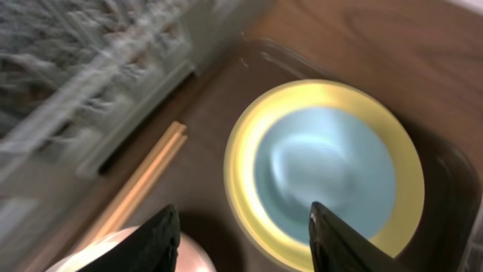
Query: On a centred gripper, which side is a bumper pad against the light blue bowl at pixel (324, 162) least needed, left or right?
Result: Left.
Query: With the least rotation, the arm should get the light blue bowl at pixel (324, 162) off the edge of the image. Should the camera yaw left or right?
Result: Left.
